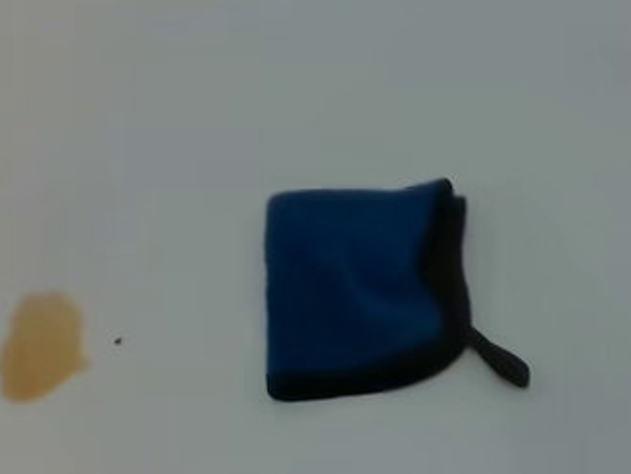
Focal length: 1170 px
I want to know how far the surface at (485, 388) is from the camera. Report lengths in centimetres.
~56 cm
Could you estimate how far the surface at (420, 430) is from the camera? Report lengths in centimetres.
~55 cm
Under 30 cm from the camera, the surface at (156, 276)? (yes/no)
No
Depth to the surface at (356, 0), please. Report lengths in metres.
~0.75 m
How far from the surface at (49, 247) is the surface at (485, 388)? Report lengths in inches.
~10 in
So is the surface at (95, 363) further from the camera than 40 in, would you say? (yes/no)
No
